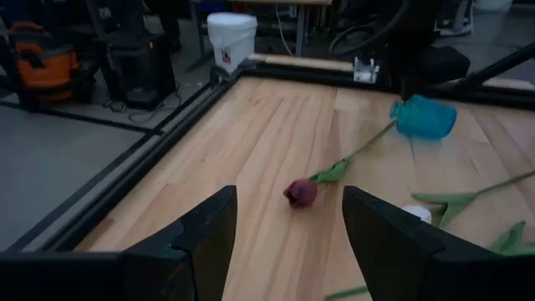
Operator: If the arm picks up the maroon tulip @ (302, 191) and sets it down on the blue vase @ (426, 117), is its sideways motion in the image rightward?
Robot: Yes
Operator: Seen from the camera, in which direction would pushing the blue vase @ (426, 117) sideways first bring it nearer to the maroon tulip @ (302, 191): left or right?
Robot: Left
